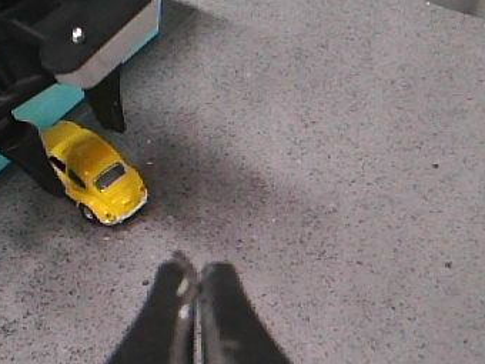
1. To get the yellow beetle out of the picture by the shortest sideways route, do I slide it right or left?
Left.
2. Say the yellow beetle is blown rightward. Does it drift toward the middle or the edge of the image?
The middle.
